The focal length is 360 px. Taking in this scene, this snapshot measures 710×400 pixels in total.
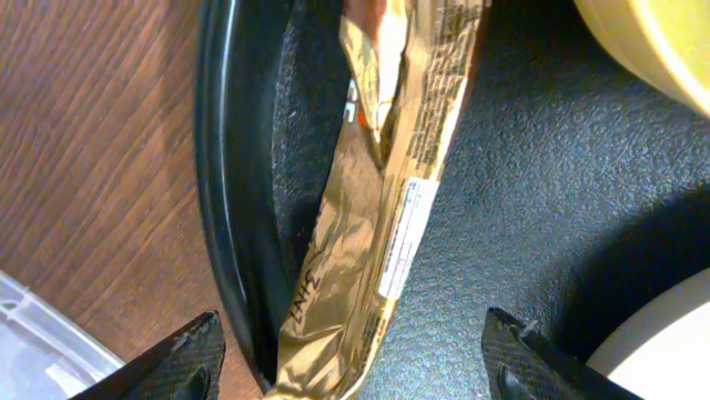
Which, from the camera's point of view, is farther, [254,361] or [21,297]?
[21,297]

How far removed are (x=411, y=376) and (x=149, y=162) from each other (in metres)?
0.13

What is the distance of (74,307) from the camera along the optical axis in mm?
161

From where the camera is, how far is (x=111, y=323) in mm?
161

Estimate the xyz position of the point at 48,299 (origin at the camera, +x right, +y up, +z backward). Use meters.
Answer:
(-0.139, -0.044, -0.161)

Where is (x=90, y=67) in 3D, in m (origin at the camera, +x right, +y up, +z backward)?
(-0.091, 0.046, -0.122)

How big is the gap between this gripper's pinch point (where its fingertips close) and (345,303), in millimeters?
8

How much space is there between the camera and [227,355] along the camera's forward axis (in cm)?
15.6

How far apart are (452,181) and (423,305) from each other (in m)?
0.05

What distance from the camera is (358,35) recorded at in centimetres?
8.5

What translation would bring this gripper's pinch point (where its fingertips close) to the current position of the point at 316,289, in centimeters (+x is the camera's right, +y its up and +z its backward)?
(-1.1, 0.7, -1.3)

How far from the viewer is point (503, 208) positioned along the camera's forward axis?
11.3 cm

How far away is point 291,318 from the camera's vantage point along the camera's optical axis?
0.371 ft

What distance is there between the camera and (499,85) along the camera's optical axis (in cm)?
10.2

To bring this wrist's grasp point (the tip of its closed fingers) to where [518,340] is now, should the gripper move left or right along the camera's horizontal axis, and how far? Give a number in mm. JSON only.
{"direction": "right", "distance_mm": 35}

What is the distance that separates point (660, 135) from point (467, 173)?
0.174ft

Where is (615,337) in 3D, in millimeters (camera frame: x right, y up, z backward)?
(75, -40, -104)

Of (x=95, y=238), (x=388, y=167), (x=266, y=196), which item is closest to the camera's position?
(x=388, y=167)

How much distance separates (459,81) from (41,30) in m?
0.14

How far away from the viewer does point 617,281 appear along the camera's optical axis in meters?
0.12

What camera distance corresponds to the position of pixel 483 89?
10.2 centimetres

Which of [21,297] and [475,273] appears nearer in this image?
[475,273]

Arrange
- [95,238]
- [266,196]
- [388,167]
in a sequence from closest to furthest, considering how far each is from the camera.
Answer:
[388,167], [266,196], [95,238]

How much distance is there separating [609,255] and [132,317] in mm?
187

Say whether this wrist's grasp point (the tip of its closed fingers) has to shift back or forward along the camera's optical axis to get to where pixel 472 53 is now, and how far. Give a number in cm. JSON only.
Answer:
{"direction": "back", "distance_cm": 2.1}

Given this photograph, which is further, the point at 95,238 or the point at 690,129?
the point at 95,238
